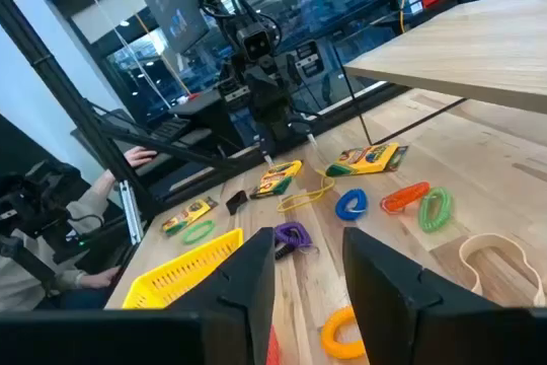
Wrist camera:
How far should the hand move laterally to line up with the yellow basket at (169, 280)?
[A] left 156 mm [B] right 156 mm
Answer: A
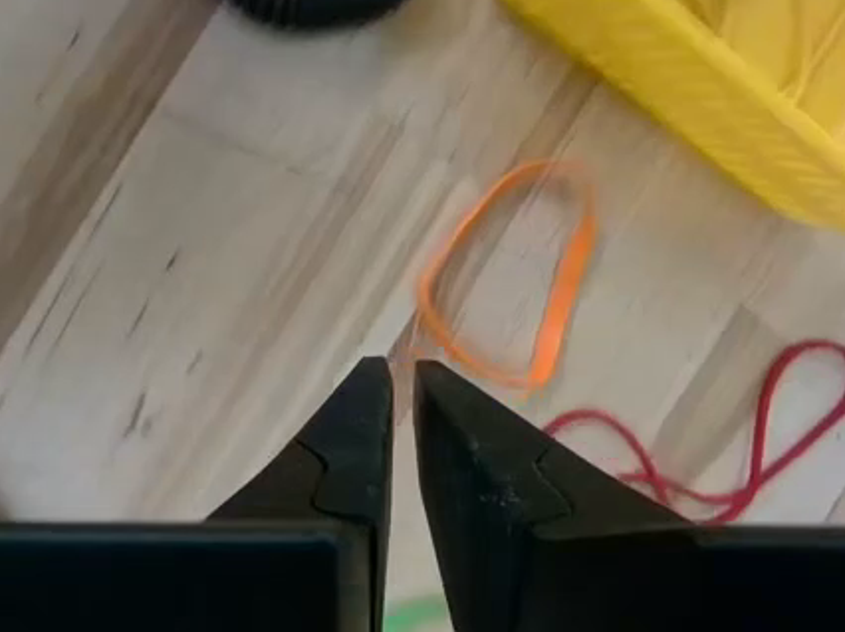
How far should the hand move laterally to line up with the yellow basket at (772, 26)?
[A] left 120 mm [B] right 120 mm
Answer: B
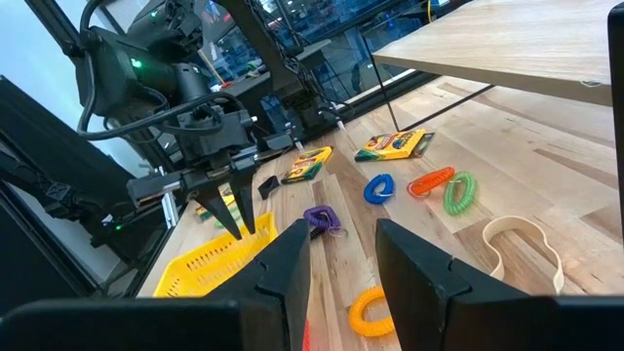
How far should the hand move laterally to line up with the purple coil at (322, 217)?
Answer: Left 10 mm.
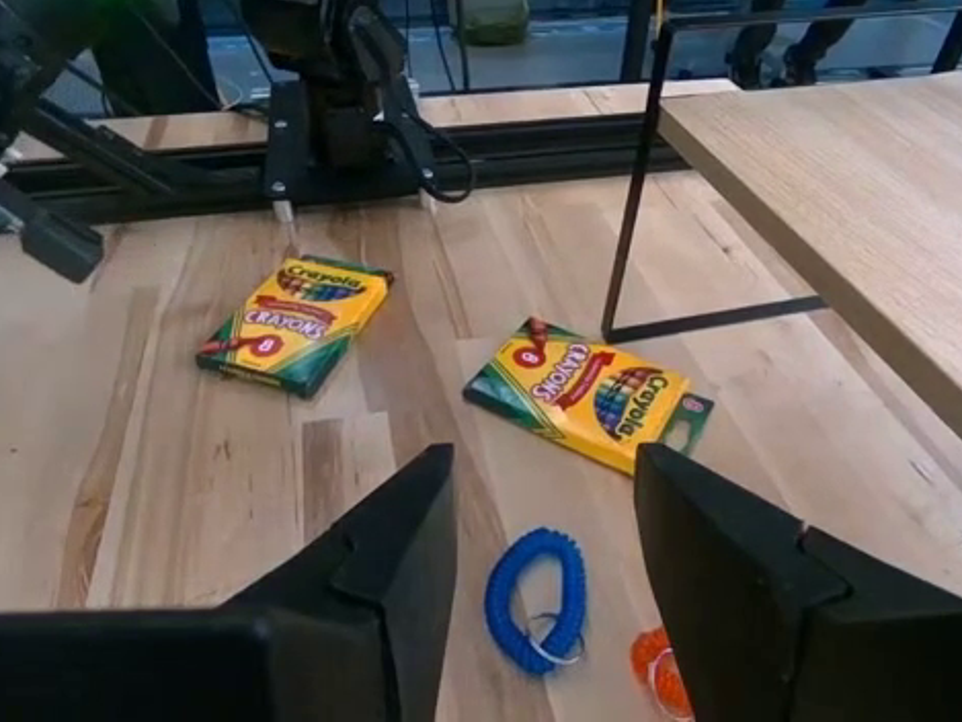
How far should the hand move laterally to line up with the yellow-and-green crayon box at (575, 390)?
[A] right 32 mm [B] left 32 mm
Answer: A
